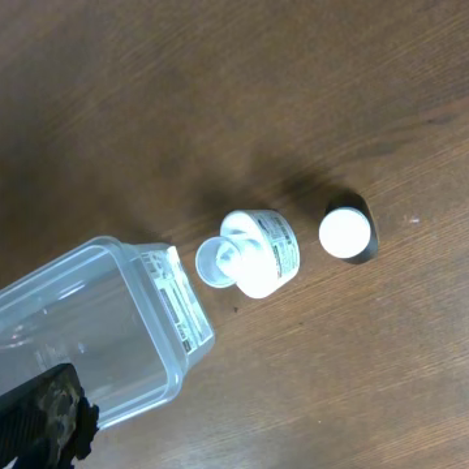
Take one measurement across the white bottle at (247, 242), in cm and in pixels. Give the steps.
True span ≈ 5.6 cm
Opposite edges: (247, 211), (247, 295)
Apparent span = 295 − 211 = 84 px
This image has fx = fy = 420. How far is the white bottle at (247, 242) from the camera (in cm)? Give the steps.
Depth = focal length × true span ÷ apparent span = 420 × 5.6 ÷ 84 = 28.0 cm
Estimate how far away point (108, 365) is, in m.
0.43
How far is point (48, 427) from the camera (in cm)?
7.9
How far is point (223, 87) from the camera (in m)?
0.38
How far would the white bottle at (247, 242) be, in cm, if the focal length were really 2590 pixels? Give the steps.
Depth = focal length × true span ÷ apparent span = 2590 × 5.6 ÷ 84 = 172.7 cm
